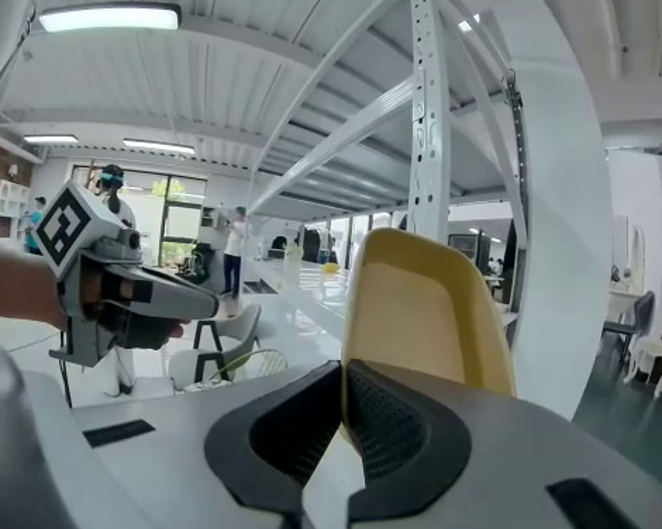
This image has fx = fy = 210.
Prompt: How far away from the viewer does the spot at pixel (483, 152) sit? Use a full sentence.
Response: From where the picture was taken, the spot at pixel (483, 152) is about 406 mm away.

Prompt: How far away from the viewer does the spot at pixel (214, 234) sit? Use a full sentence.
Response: From where the picture was taken, the spot at pixel (214, 234) is about 4142 mm away.

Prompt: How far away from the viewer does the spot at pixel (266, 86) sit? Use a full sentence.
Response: From where the picture was taken, the spot at pixel (266, 86) is about 1865 mm away.

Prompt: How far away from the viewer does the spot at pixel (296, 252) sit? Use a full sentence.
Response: From where the picture was taken, the spot at pixel (296, 252) is about 2014 mm away.

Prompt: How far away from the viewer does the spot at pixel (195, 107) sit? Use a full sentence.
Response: From where the picture was taken, the spot at pixel (195, 107) is about 2175 mm away.

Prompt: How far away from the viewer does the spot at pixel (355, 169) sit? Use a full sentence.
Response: From where the picture was taken, the spot at pixel (355, 169) is about 663 mm away.

